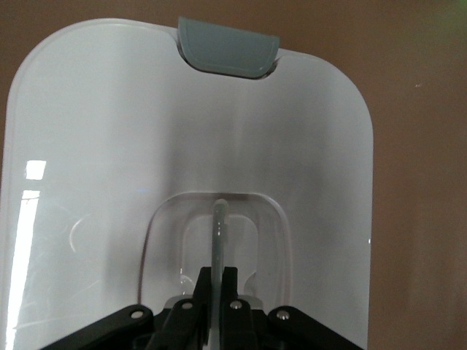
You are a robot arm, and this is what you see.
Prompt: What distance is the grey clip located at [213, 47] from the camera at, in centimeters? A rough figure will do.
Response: About 18 centimeters.

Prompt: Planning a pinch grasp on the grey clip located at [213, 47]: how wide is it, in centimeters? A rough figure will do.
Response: About 3 centimeters.

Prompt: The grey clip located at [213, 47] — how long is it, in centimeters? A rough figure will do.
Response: About 6 centimeters.

